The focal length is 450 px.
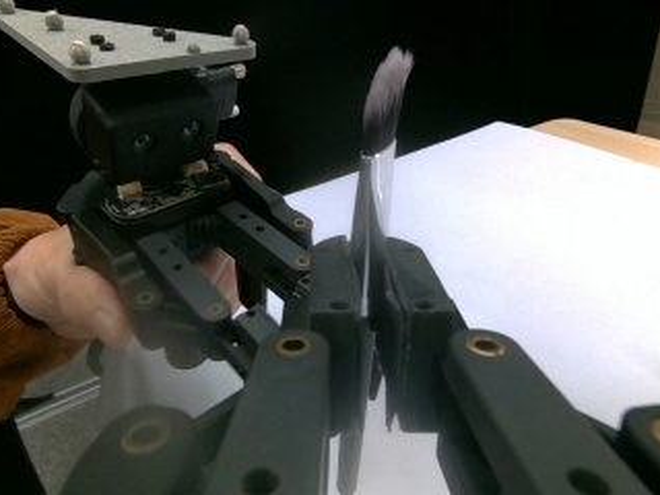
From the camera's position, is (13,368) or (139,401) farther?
(139,401)

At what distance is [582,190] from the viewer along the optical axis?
1.311 ft

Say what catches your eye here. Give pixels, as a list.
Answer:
- makeup brush [372,194]

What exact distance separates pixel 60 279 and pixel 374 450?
17.1 cm

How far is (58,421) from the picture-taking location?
4.138ft

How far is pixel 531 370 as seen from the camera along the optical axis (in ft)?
0.214

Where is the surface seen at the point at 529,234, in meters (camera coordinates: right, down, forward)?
(0.160, -0.011, 0.362)

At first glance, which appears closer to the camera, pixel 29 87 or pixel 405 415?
pixel 405 415

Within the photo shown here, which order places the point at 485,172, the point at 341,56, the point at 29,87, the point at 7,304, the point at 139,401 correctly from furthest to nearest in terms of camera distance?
the point at 341,56 > the point at 29,87 > the point at 485,172 > the point at 139,401 > the point at 7,304

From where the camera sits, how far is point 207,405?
27.9cm

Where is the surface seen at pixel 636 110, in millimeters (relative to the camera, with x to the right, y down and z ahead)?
(792, -355, 1162)

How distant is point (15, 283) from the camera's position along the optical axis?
211 mm

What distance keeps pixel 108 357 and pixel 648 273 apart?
388 millimetres

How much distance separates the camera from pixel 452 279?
0.335 m

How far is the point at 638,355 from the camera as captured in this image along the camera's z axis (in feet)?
0.809

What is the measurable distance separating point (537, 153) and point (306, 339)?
0.482 m

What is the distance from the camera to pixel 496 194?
42.6 cm

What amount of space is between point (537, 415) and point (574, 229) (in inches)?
13.54
